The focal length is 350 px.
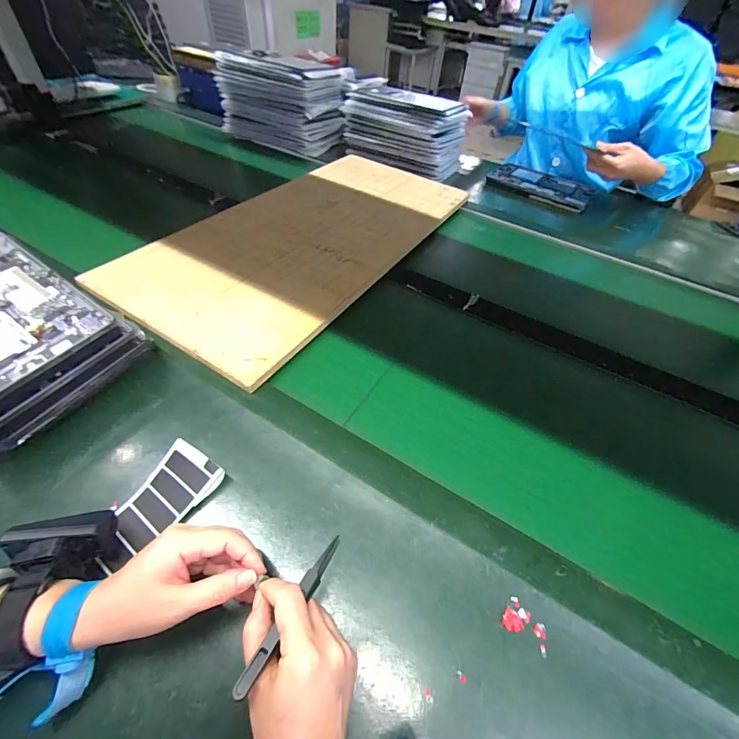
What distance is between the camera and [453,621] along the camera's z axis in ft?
0.974

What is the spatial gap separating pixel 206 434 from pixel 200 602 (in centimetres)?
18.0

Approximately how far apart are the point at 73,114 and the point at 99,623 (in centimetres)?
135.3

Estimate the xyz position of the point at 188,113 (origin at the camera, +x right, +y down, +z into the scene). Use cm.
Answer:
(-57.1, -80.9, 111.3)

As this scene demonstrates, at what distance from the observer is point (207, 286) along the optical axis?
1.745 feet

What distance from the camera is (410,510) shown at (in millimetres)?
349

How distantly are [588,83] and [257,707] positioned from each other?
1324mm

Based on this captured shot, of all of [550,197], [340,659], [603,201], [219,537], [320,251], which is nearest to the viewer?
[340,659]

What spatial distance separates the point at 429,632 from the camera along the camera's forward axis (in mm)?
292

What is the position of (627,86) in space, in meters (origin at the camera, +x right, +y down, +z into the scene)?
(0.630, -0.690, 0.861)

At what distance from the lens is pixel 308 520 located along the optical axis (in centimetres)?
34.2

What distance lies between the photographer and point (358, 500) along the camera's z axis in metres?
0.353

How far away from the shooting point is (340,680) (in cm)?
23.2

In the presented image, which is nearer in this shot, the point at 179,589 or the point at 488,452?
the point at 179,589

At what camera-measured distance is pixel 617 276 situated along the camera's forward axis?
0.726m

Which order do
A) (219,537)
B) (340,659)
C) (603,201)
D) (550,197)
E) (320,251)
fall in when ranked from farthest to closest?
(603,201) > (550,197) > (320,251) > (219,537) > (340,659)

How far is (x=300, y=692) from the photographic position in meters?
0.212

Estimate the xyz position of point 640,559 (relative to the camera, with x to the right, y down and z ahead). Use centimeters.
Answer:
(26.5, 18.6, 34.4)

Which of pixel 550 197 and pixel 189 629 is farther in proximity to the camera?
pixel 550 197

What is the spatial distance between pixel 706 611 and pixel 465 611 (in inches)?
8.80

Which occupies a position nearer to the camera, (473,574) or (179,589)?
(179,589)

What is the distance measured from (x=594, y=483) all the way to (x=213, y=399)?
44.5cm

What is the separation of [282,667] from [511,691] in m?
0.187
